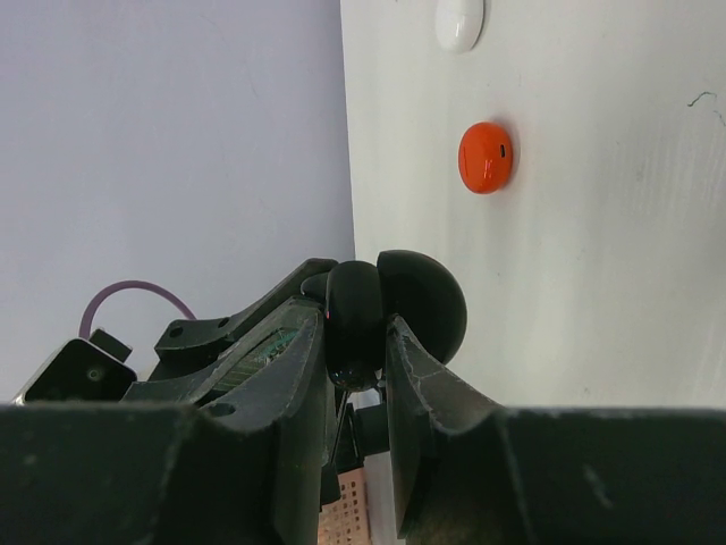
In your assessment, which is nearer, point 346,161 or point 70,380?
point 70,380

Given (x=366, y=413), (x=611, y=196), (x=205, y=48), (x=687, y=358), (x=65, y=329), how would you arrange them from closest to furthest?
(x=687, y=358) < (x=611, y=196) < (x=366, y=413) < (x=205, y=48) < (x=65, y=329)

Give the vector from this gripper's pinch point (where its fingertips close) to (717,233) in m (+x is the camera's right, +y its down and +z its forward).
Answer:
(0.139, -0.033, 0.020)

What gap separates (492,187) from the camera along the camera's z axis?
0.995ft

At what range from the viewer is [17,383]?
2.510 ft

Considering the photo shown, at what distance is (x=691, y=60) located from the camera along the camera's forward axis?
0.17 metres

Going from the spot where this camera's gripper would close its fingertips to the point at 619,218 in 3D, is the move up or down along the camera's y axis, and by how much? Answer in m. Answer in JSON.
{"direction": "up", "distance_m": 0.044}

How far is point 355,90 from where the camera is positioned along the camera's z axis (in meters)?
0.65

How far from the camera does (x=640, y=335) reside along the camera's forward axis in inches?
8.35

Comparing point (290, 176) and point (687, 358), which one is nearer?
point (687, 358)

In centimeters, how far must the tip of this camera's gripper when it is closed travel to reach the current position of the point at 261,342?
4.0

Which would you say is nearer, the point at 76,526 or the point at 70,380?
the point at 76,526

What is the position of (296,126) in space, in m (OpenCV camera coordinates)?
(-0.113, -0.250, 0.751)

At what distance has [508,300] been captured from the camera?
323mm

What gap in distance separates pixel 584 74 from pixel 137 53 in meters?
0.67

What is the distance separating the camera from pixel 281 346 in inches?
6.43

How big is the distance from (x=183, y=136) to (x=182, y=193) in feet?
0.30

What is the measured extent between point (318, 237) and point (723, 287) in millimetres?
689

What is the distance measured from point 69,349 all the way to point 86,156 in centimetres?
58.4

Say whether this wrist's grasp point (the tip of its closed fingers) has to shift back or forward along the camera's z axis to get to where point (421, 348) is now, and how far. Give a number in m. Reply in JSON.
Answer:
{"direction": "back", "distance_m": 0.038}

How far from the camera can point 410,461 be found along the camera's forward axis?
3.44 inches

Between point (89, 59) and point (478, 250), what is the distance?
0.65 m

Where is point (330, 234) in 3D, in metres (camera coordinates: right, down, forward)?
(-0.060, -0.073, 0.822)

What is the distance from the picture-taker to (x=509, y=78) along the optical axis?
0.932 ft

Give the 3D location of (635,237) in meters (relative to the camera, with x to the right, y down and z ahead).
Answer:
(0.129, -0.017, 0.207)

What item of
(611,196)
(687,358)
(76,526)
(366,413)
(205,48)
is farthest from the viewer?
(205,48)

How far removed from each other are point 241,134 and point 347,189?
0.20 metres
